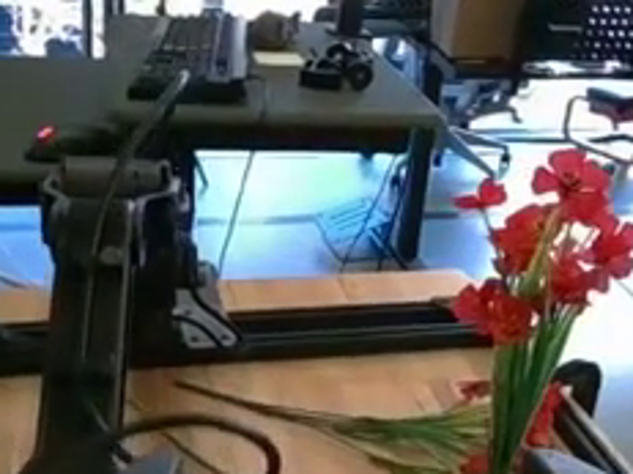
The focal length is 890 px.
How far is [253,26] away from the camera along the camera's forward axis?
1.543 m

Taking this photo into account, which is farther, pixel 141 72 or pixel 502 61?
pixel 502 61

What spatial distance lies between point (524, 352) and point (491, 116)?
378.7 centimetres

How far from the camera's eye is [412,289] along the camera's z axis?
3.478ft

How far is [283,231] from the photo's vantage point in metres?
3.141

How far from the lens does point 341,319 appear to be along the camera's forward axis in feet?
3.222

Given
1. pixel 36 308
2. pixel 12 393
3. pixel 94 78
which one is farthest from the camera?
pixel 94 78

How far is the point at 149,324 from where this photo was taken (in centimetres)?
88.0

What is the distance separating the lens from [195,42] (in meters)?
1.413

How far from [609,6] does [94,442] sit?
2431mm

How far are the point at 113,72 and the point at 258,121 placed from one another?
25.0 cm

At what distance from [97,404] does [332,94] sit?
3.064 ft

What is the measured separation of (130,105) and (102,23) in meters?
2.457

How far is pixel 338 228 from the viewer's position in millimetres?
3196

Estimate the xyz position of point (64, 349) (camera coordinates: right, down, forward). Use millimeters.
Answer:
(-131, 58, 455)

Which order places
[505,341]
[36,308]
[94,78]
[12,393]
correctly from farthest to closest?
[94,78]
[36,308]
[12,393]
[505,341]

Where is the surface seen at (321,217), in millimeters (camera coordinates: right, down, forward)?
(16, -63, 3262)

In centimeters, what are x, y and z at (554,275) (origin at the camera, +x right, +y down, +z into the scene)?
(13.0, 2.2, 49.6)

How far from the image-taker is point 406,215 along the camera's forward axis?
9.674ft

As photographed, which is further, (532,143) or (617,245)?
(532,143)

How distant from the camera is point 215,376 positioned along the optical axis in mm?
881

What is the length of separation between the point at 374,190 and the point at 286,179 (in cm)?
35.3
